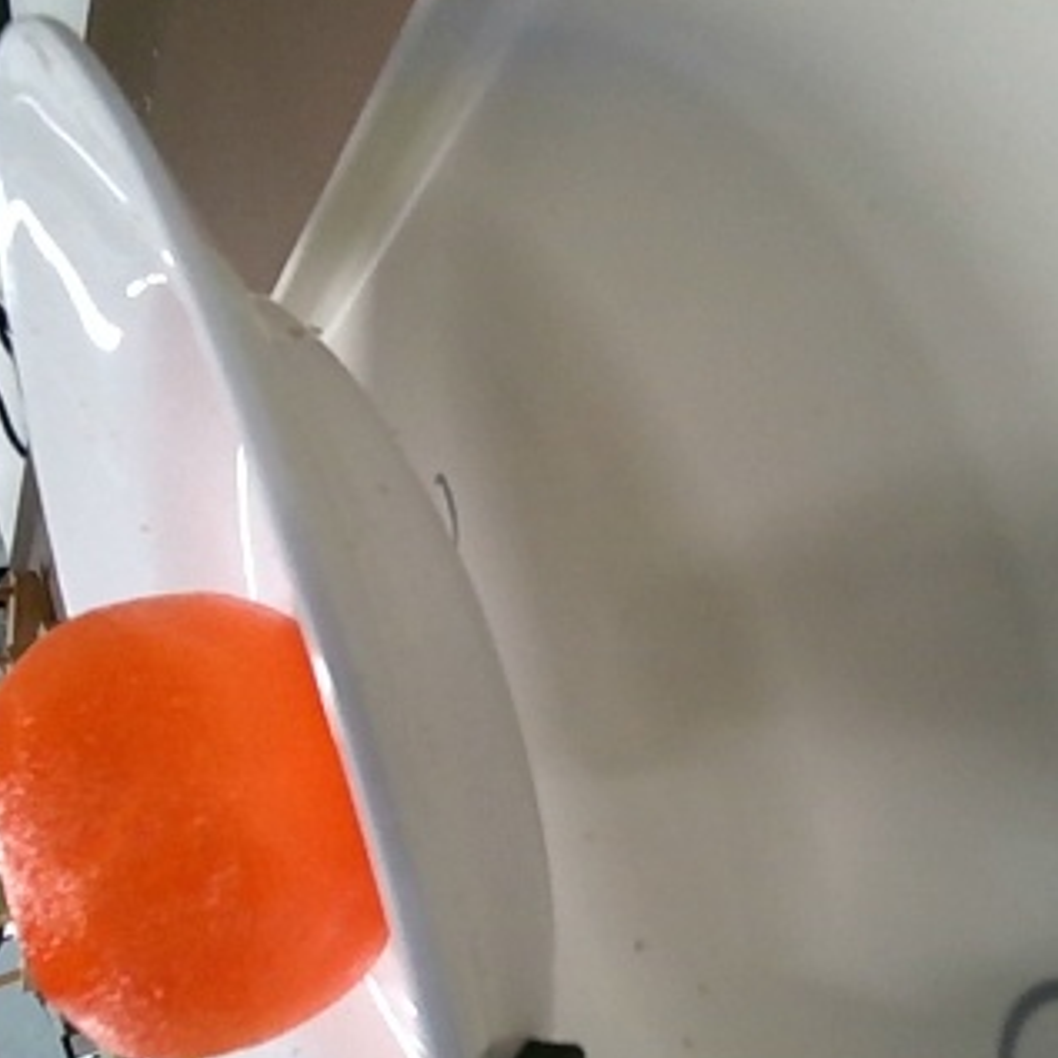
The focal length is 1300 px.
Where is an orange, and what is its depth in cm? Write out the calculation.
Pixel: (178, 846)
Opposite edges: (113, 605), (233, 1047)
Size in the image = sqrt((233 - 113)**2 + (1047 - 605)**2) = 458 px
Real size ~ 6.5 cm
Depth = focal length * real size / size in the image = 1300 * 6.5 / 458 = 18.4 cm
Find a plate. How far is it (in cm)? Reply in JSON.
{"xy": [298, 529], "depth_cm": 12.2}
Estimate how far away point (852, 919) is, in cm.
16.8
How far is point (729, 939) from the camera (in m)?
0.198
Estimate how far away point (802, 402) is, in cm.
15.0
